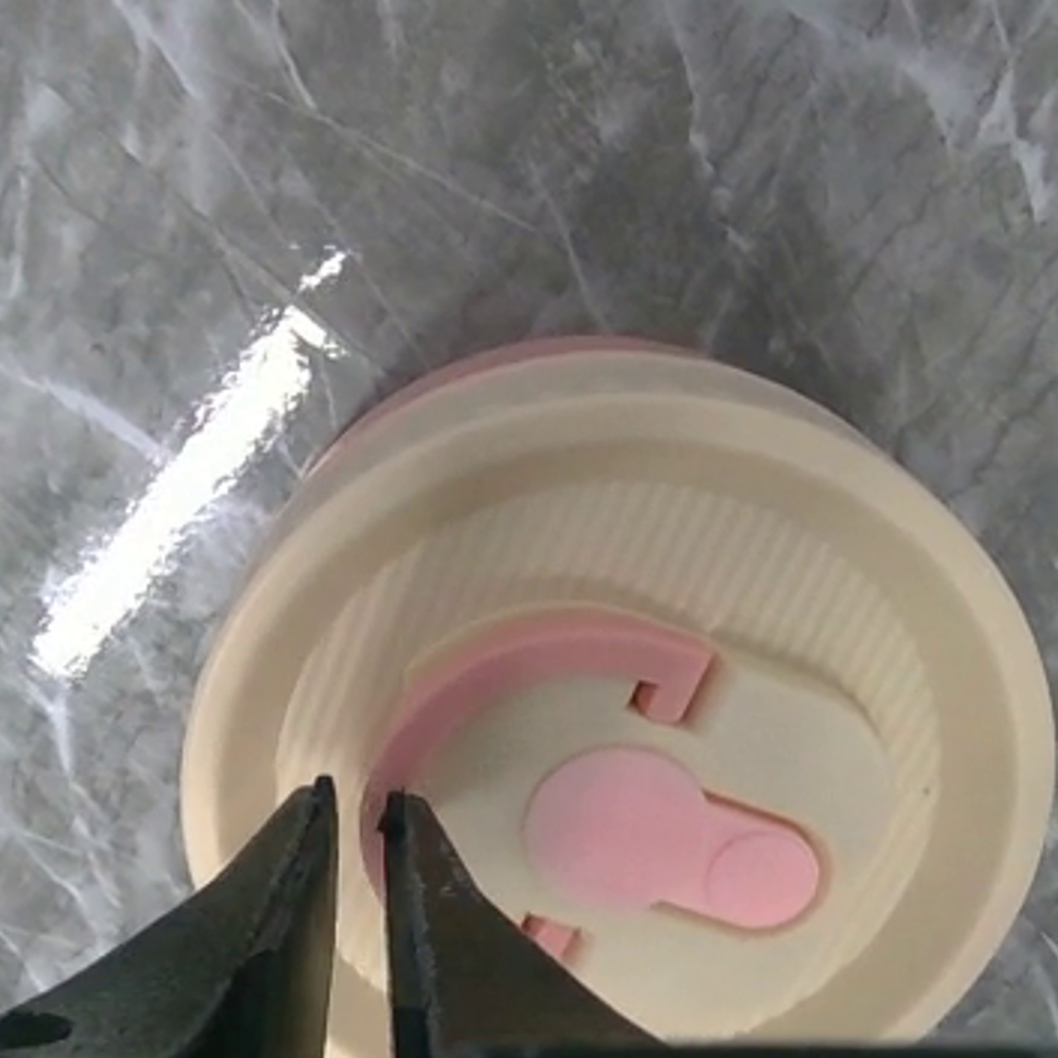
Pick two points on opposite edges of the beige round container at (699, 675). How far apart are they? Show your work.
True size: about 10.9 cm
Edges: (187, 754), (1036, 653)
Size in the image = sqrt((1036 - 187)^2 + (754 - 653)^2) = 855 px
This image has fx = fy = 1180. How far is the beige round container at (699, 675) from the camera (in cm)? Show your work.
Distance = focal length * true size / size in the image = 1180 * 10.9 / 855 = 15.0 cm
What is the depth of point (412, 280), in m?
0.193
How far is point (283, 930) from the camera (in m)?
0.099
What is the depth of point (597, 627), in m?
0.148
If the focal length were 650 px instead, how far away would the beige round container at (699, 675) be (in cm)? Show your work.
Distance = focal length * true size / size in the image = 650 * 10.9 / 855 = 8.3 cm
